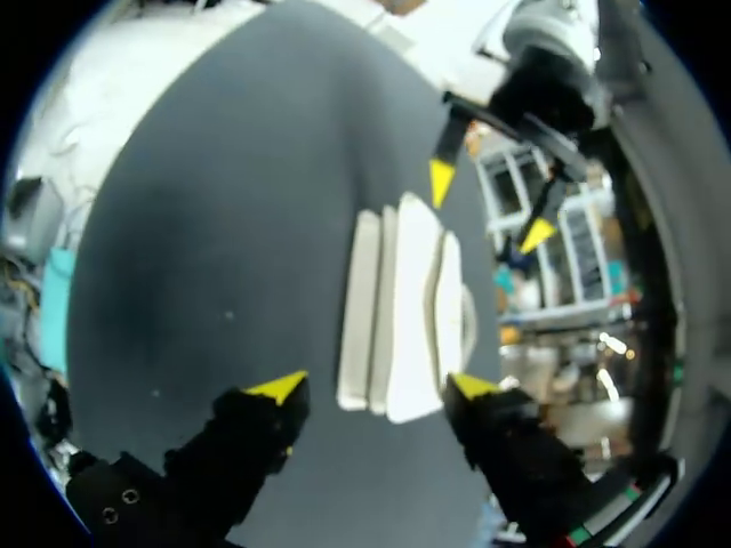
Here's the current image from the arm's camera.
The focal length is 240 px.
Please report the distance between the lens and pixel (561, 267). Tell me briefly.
The distance between the lens and pixel (561, 267) is 242.8 centimetres.
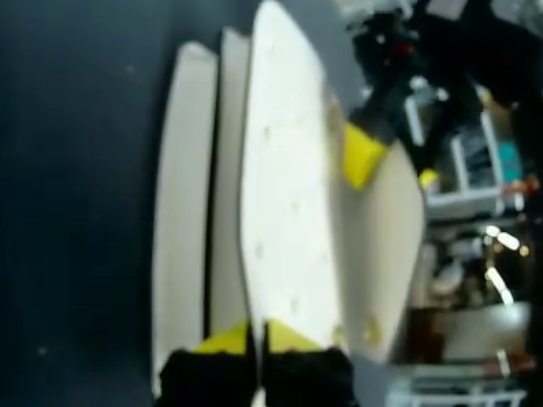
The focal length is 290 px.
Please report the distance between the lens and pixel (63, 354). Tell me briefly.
The distance between the lens and pixel (63, 354) is 7.6 centimetres.
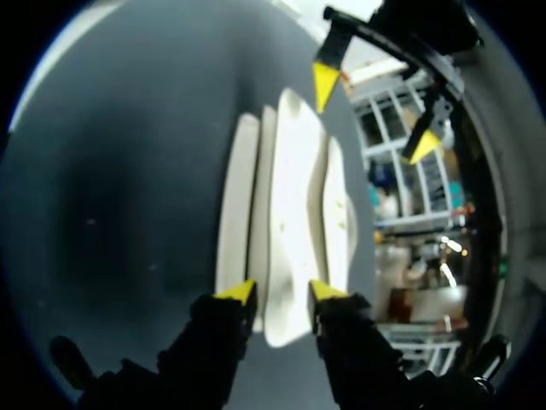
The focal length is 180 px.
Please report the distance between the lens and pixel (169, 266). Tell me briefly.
The distance between the lens and pixel (169, 266) is 10.4 centimetres.
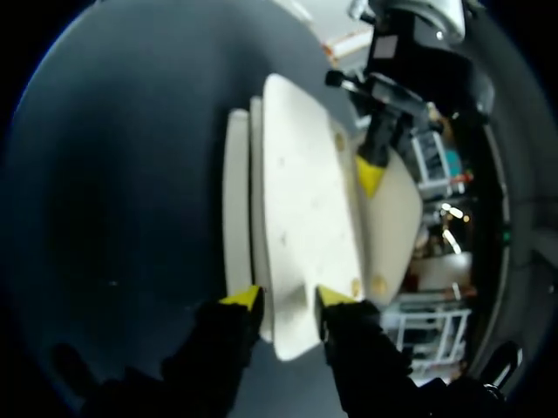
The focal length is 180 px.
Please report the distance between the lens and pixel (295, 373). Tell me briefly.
The distance between the lens and pixel (295, 373) is 16.2 centimetres.
